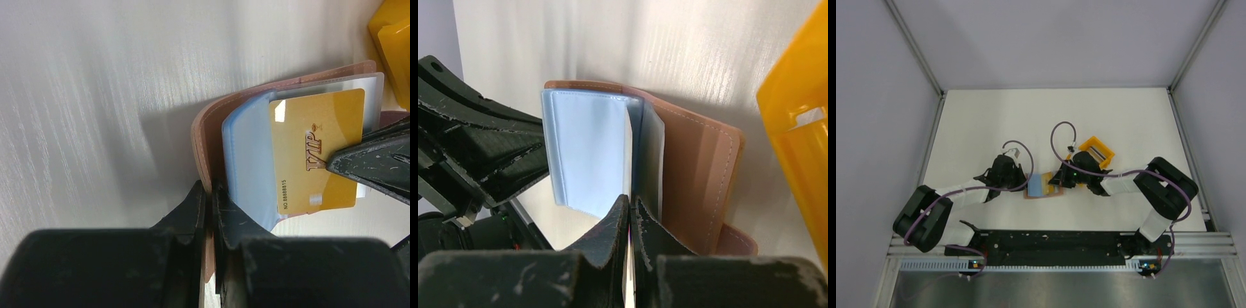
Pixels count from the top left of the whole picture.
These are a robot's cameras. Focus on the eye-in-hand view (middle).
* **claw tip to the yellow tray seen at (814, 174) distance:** 4 inches.
